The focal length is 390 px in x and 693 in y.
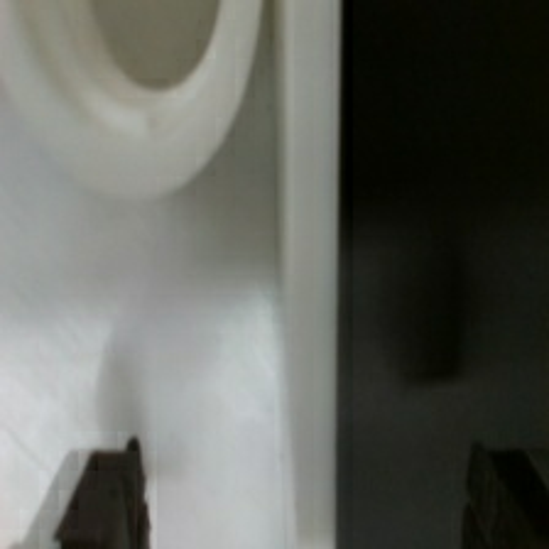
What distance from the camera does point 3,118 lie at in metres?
0.086

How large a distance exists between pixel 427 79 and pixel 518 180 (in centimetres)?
2.9

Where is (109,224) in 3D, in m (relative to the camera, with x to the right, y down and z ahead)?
(-0.041, -0.006, 0.093)

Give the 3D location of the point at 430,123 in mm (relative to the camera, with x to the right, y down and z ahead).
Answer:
(36, -20, 93)

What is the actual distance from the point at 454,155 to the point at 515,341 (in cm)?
3.7

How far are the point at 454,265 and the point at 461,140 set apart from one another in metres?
0.018

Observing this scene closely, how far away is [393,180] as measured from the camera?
0.313 feet

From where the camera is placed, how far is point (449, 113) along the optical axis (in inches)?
3.66

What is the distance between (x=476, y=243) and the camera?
0.330ft

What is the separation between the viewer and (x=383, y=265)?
10.0 centimetres

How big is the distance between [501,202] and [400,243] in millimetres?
26

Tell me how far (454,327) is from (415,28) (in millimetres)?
46

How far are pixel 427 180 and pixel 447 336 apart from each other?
26 mm

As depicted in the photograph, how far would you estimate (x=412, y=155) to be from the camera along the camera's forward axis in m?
0.094

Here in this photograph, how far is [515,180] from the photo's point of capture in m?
0.098

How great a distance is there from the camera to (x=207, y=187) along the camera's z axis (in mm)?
93

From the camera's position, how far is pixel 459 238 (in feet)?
0.328

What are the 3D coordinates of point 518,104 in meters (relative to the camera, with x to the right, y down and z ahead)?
(0.058, -0.023, 0.094)
